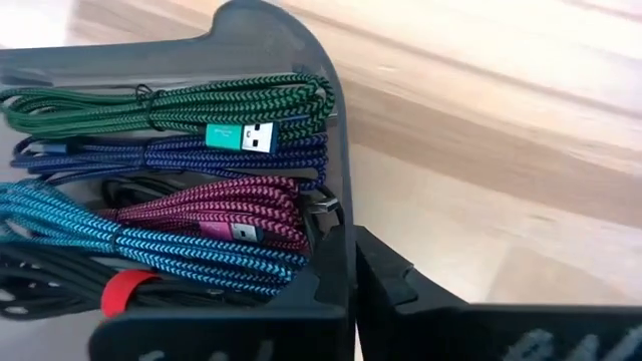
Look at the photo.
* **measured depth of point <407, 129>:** 16.1 cm
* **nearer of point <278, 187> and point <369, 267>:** Point <369, 267>
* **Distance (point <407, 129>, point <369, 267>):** 10.2 cm
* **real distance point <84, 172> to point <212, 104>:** 8.4 cm
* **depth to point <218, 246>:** 13.4 cm
